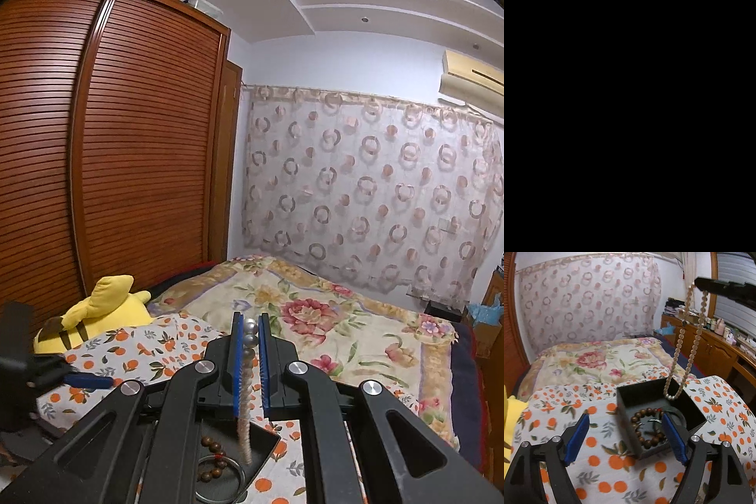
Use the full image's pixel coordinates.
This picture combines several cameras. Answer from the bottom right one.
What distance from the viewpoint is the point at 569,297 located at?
4.260 ft

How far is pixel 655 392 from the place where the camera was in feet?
0.851

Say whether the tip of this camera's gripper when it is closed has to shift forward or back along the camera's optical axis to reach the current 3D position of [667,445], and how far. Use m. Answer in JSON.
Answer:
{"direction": "forward", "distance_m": 0.026}

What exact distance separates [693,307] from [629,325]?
1209 millimetres

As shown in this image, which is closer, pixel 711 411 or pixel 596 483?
pixel 596 483

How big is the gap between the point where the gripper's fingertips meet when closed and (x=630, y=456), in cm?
10.0

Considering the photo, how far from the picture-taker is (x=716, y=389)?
319 mm

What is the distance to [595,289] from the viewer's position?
1.366 m

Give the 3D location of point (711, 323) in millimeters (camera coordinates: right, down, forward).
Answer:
(1222, -828, 1342)

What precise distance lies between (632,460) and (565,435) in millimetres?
141

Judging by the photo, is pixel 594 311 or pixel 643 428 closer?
pixel 643 428

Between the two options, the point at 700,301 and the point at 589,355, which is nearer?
the point at 589,355

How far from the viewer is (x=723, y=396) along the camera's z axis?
0.971ft

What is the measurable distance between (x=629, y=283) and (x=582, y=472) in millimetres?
2100

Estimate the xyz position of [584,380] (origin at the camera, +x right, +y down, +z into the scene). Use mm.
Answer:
(-295, 16, 726)

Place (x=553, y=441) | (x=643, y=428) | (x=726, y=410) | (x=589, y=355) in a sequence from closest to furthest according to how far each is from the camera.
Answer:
(x=553, y=441)
(x=643, y=428)
(x=726, y=410)
(x=589, y=355)

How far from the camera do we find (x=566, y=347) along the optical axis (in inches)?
41.93

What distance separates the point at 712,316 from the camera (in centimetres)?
138.5

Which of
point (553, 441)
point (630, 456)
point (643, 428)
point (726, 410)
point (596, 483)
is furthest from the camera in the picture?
point (726, 410)

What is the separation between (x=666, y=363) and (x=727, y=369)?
810 millimetres

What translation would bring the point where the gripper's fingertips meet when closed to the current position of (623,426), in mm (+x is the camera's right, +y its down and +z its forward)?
(-7, 51, 88)

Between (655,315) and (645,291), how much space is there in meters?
0.520

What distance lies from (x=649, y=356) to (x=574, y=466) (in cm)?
99.2

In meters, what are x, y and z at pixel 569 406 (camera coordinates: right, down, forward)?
(-0.138, 0.063, 0.242)

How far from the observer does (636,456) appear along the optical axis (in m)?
0.167

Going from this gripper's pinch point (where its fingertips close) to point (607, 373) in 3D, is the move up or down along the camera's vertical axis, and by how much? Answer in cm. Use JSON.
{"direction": "up", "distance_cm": 7.1}

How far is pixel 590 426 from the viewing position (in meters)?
0.209
